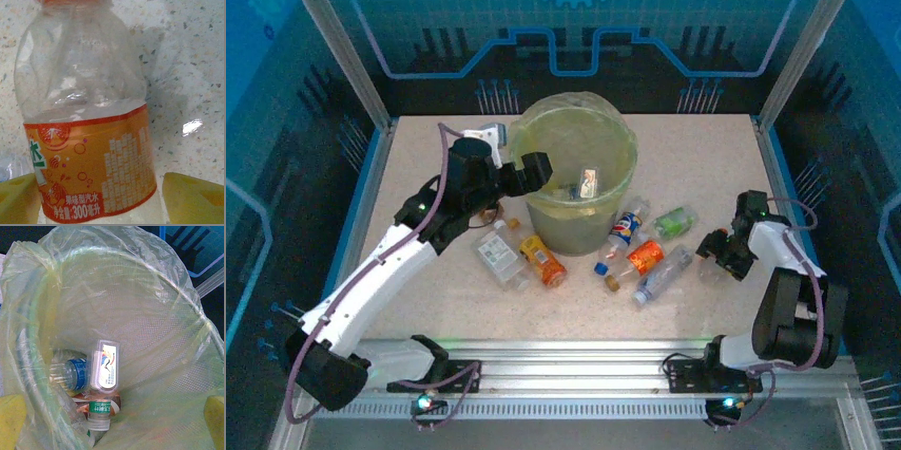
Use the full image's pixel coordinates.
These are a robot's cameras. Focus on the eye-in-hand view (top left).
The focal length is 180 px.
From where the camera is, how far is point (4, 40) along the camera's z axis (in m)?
0.108

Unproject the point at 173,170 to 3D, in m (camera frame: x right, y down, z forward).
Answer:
(0.041, 0.039, 0.124)

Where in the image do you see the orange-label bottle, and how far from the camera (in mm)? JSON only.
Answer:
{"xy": [90, 154], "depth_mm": 68}

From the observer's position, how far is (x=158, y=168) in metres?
0.125

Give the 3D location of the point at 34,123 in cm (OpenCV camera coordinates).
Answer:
(-3.0, 0.4, 7.0)

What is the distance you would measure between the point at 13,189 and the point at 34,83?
0.220 ft

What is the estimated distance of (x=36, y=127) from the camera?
6.9 cm

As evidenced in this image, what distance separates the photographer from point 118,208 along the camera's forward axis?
7.5 cm

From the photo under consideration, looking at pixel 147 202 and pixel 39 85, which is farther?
pixel 39 85

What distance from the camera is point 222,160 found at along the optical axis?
0.117 m

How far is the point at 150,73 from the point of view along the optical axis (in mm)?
106

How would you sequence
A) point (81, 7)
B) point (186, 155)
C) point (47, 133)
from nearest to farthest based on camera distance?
point (47, 133) → point (81, 7) → point (186, 155)

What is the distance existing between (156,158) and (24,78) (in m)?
0.100

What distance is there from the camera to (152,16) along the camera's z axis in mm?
96

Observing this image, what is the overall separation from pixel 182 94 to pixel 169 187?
0.052m

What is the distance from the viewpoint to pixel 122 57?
10.3 centimetres

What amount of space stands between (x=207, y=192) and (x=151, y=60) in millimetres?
69

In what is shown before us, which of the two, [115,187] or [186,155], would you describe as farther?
[186,155]
